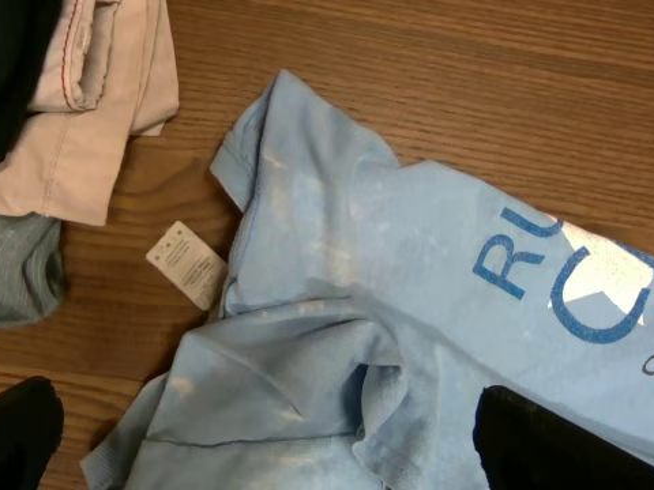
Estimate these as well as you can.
Prompt: How far sideways must you move the gripper to be aligned with the white tag? Tell me briefly.
Response: 4.4 centimetres to the left, approximately.

Prompt: Is the blue T-shirt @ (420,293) right of the gripper or left of it? Tell me briefly.
Response: Right!

Prompt: Give the along-axis distance from the fingertip plane to the blue T-shirt. Tell me briefly.
Response: Around 13.4 centimetres to go.

Prompt: Depth reading at the white tag? Tell me briefly.
Response: About 23.3 centimetres.

